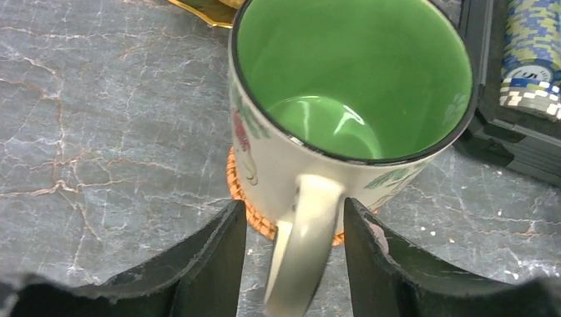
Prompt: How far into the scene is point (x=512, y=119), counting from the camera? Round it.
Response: 22 centimetres

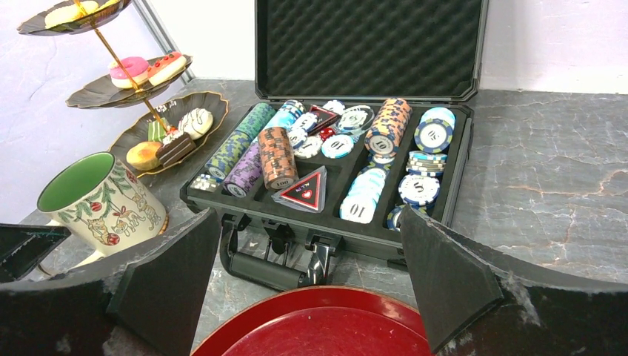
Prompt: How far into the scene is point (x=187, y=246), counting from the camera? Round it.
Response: 11 centimetres

